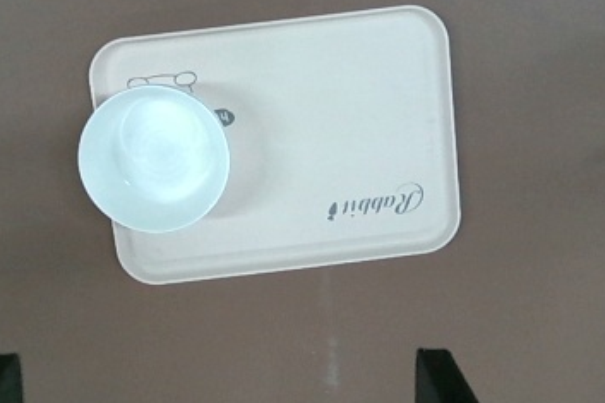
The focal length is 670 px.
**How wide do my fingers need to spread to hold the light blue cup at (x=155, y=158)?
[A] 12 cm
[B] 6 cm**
[A] 12 cm

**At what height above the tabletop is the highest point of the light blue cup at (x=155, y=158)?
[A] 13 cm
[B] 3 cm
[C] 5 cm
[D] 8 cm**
[C] 5 cm

